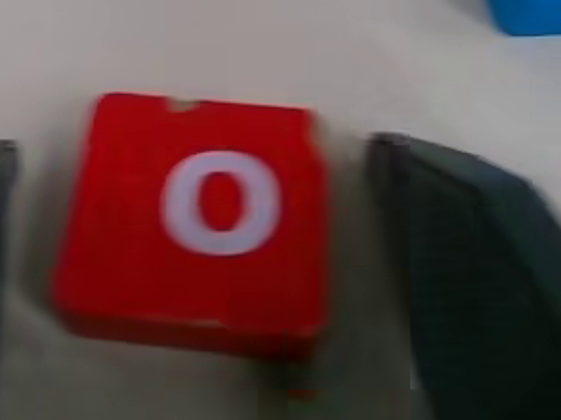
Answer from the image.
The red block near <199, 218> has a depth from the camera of 96 mm.
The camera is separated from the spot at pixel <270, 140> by 103 mm.
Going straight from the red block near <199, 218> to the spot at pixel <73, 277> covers 17 mm.
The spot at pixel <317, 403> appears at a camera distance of 97 mm.
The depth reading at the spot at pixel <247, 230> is 96 mm.
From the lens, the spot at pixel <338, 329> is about 102 mm away.
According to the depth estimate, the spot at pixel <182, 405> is 95 mm from the camera.
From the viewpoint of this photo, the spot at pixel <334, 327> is 102 mm away.
